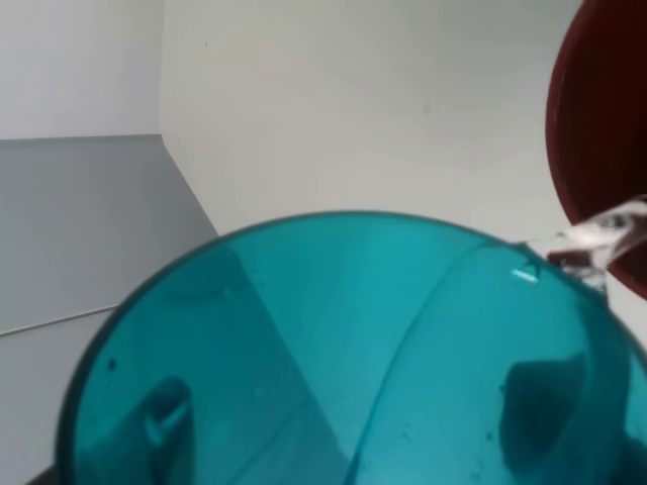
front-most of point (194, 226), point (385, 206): point (385, 206)
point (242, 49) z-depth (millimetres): 476
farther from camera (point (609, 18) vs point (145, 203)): point (145, 203)
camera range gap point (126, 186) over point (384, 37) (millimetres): 340
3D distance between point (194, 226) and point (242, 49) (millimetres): 239
